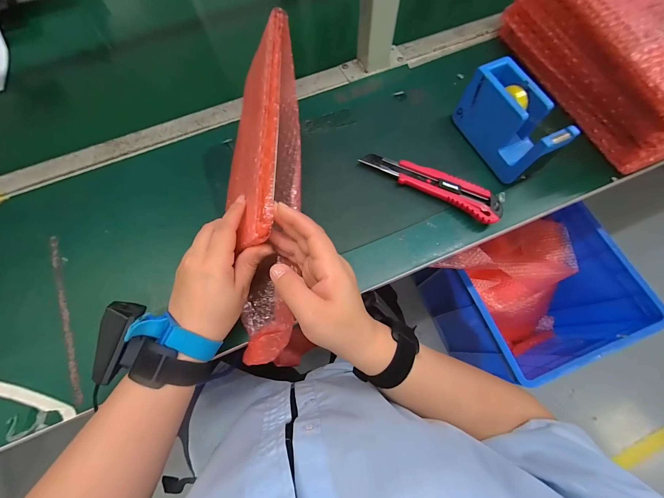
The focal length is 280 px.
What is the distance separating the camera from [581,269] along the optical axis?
82.0 cm

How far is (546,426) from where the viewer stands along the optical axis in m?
0.247

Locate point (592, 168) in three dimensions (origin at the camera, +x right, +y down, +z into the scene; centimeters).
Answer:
(35.2, -10.8, 37.7)

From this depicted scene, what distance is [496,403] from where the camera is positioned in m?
0.268

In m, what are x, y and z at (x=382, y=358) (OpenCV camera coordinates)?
(0.044, 0.095, 0.244)

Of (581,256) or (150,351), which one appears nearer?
(150,351)

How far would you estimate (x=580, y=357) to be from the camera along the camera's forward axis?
0.620 metres

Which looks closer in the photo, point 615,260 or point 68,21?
point 68,21

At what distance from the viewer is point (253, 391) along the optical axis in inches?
18.25

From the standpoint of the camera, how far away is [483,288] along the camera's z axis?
0.826 meters

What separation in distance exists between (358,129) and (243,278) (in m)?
0.265

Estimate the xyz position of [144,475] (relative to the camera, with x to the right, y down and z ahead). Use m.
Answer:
(-0.161, 0.194, 0.240)

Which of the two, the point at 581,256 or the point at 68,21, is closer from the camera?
the point at 68,21

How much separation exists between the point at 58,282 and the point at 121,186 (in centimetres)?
13.8

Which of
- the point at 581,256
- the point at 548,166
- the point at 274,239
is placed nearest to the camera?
the point at 274,239

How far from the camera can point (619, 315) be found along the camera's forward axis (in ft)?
2.381

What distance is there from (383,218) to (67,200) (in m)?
0.413

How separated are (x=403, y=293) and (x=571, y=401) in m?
0.661

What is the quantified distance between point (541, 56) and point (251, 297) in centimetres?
52.0

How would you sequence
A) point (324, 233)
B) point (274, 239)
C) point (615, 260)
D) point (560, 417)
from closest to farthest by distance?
point (324, 233), point (274, 239), point (615, 260), point (560, 417)

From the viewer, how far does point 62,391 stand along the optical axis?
296 mm

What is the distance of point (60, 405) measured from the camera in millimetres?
291

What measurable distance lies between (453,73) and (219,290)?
0.462 metres
